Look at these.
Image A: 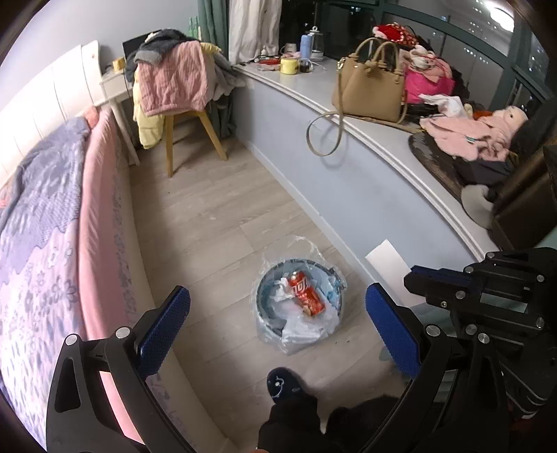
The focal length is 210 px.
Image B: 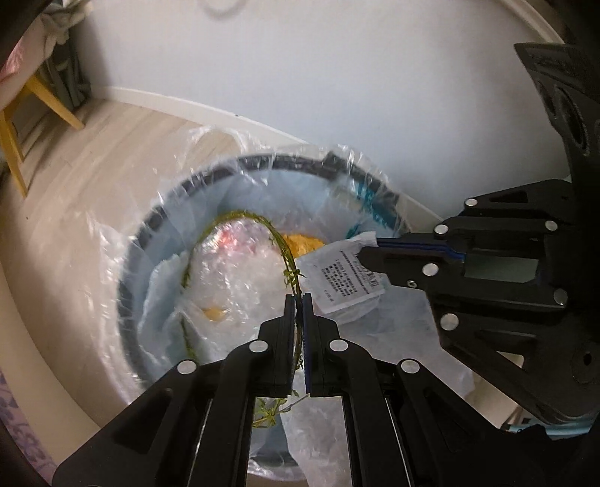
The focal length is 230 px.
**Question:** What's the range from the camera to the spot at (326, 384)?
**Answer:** 2.6 in

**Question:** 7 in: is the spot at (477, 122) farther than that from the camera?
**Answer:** Yes

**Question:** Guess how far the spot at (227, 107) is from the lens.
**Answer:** 20.2 in

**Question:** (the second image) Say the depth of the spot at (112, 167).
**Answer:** 20.2 in

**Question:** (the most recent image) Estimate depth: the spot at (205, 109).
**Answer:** 21.4 in

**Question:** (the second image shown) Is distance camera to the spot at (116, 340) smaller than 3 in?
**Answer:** No

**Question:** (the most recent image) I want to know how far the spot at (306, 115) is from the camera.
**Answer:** 17.9 in

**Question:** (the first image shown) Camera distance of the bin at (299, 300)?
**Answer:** 24.3 in

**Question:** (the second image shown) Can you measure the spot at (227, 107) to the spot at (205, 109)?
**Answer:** 3.5 in

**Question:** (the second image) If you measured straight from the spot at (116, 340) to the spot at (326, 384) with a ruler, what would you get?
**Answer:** 6.4 in

